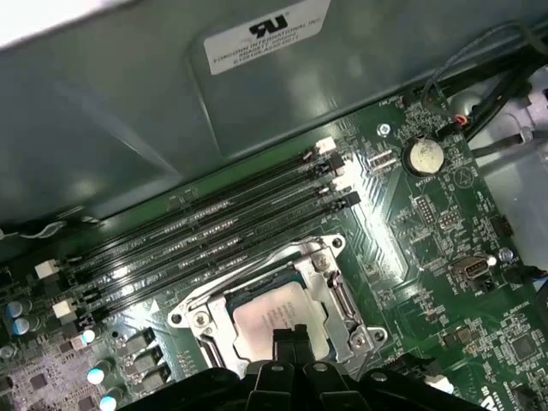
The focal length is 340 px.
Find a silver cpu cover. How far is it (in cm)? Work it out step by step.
Location: (292, 287)
Edges: (205, 358), (349, 293)
Apparent size = sqrt((349 - 205)^2 + (358 - 293)^2) = 158 px
True size: about 8.2 cm
Depth = focal length * true size / apparent size = 340 * 8.2 / 158 = 17.6 cm
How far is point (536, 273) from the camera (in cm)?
17.8
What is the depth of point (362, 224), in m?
0.19
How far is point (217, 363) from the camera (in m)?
0.17
